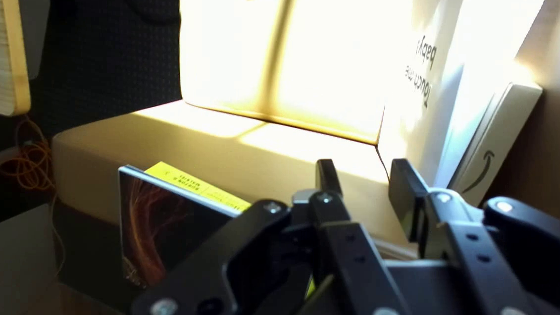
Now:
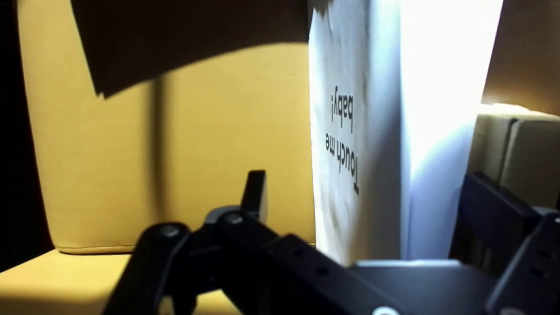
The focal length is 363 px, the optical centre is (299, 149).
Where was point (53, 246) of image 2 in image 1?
[182, 97]
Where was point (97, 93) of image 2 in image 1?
out of view
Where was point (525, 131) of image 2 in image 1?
[516, 90]
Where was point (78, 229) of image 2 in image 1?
[205, 90]
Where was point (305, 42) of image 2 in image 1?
out of view
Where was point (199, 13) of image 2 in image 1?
out of view
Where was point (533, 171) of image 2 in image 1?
[513, 110]
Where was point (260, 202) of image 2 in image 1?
on the gripper
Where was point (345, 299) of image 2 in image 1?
on the gripper
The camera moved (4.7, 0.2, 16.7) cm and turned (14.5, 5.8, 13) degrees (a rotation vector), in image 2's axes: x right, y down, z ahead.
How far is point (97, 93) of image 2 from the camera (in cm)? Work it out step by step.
Same point in image 1: out of view, so can't triangulate
Estimated depth ≈ 40.4 cm
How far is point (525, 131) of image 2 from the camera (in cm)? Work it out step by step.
Same point in image 1: (516, 90)
Lens distortion: small
Corrected for the turn = (516, 90) rotated by (-14.5, -5.8, -13) degrees = (458, 142)
Disparity in x = 458 − 525 = -67 px
Pixels from centre = 458 − 299 = 159 px
Depth = (focal length × move right − pixels from centre × move ahead) ÷ disparity = (363 × 4.7 − 159 × 16.7) ÷ (-67) = (1706.1 − 2655.3) ÷ (-67) = -949.2 ÷ (-67) = 14.2 cm
